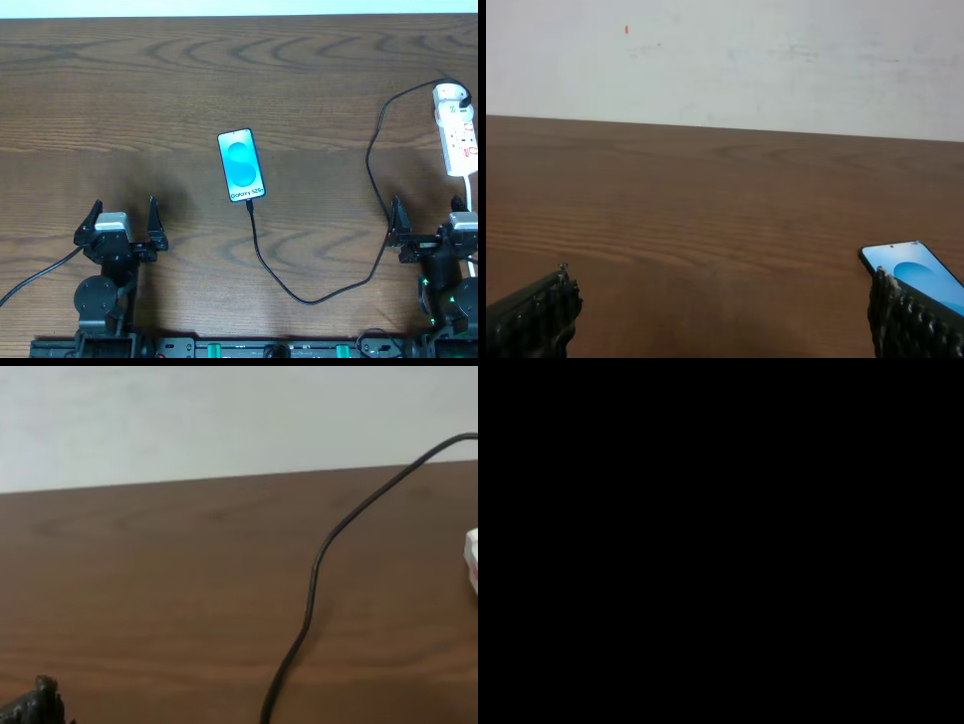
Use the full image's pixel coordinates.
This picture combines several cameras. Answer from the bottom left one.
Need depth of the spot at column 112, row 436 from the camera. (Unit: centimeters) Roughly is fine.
63 centimeters from the camera.
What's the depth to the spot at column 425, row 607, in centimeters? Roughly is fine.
Its depth is about 36 centimeters.
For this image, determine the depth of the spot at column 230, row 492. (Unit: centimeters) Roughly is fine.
Roughly 59 centimeters from the viewpoint.
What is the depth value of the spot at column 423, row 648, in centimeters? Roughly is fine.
33 centimeters, roughly.
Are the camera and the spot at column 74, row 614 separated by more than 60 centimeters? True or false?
false
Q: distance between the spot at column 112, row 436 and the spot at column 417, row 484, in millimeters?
About 367 millimeters apart.
